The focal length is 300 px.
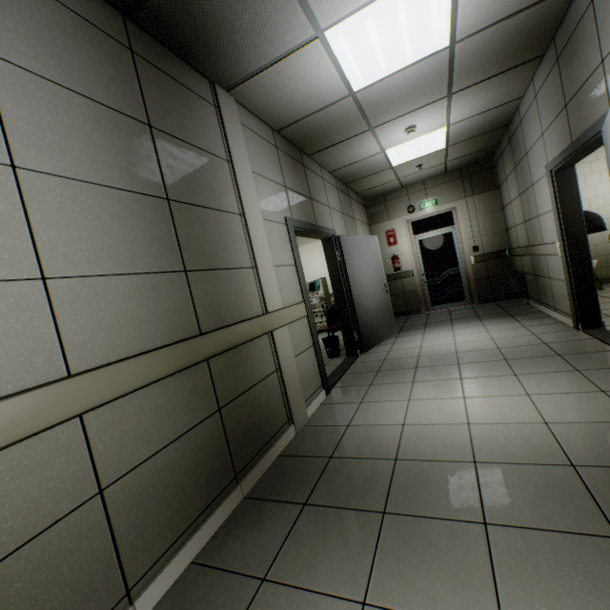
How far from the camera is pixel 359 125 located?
4.08m

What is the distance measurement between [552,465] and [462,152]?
244 inches

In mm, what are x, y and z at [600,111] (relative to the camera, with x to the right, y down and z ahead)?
(2560, -1678, 2639)

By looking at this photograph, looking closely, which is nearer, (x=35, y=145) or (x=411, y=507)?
(x=35, y=145)

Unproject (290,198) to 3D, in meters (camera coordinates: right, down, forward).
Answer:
(-0.19, -1.33, 3.83)

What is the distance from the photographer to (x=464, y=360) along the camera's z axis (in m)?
3.83

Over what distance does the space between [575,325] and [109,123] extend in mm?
5380

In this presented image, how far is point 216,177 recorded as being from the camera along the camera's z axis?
2.55m

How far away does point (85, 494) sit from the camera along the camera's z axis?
1.32 metres

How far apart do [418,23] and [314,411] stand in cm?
371

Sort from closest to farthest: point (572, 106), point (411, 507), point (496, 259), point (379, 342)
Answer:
point (411, 507) → point (572, 106) → point (379, 342) → point (496, 259)

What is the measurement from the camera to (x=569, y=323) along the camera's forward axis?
4270mm

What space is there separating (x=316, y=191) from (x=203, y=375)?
3680 millimetres

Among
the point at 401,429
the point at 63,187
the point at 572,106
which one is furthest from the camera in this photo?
the point at 572,106

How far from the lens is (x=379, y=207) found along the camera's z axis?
8.17 m

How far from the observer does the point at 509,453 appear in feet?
6.47

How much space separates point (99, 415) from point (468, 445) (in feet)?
7.47

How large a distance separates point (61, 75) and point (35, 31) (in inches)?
7.3

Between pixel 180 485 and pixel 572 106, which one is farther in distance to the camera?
pixel 572 106

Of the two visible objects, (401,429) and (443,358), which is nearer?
(401,429)

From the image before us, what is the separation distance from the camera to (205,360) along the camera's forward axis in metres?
2.00

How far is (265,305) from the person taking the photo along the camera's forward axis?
9.32ft

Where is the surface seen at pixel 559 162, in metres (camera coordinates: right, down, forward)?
(2.96, -1.66, 3.55)
